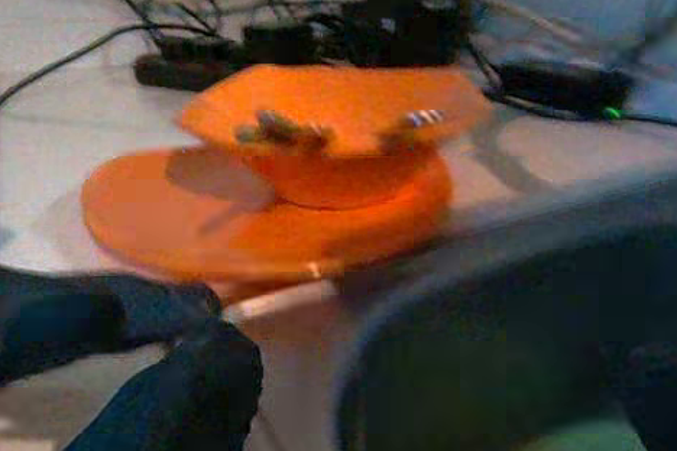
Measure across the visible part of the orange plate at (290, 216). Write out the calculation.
Real span ≈ 22.5 cm
Edge pixels: (84, 211), (442, 220)
Span in pixels = sqrt((442 - 84)^2 + (220 - 211)^2) = 358 px
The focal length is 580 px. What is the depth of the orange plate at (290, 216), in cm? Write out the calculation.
Distance = focal length * real span / span in pixels = 580 * 22.5 / 358 = 36.5 cm
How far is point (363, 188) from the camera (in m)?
0.347
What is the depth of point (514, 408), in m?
0.393
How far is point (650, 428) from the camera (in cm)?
9.2
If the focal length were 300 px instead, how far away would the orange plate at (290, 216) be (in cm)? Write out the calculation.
Distance = focal length * real span / span in pixels = 300 * 22.5 / 358 = 18.9 cm
